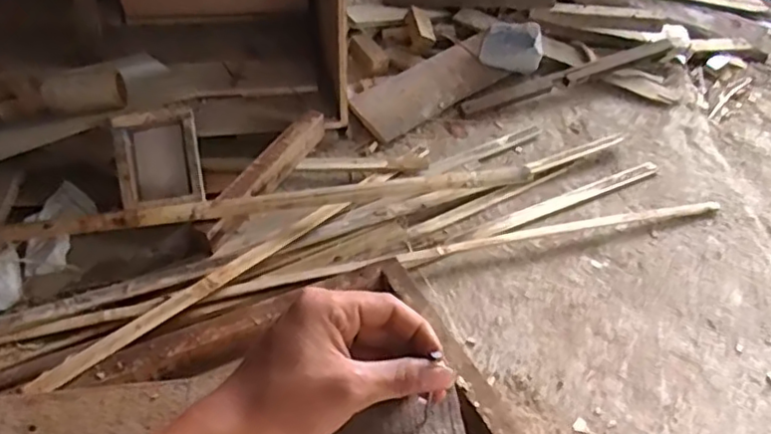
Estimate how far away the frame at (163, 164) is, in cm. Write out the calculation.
Edge pixels: (151, 110), (164, 203)
Physical size ≈ 15.7 cm
Apparent size = √((164 − 151)² + (203 − 110)²) = 94 px
Focal length ≈ 630 px
Depth = focal length × physical size ÷ apparent size = 630 × 15.7 ÷ 94 = 105.2 cm
